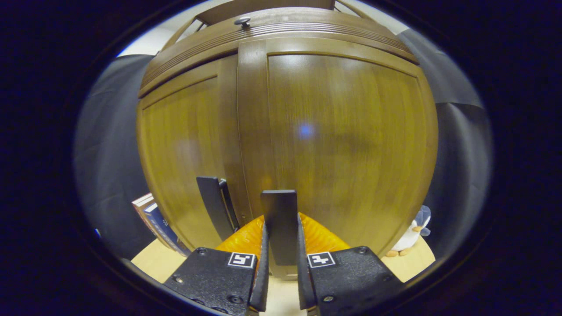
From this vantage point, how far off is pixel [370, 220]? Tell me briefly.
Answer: Looks like 6.0 in.
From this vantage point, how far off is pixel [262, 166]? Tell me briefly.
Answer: Looks like 5.6 in.
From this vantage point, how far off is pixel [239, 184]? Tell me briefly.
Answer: Looks like 5.9 in.
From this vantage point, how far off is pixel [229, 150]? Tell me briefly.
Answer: Looks like 5.5 in.
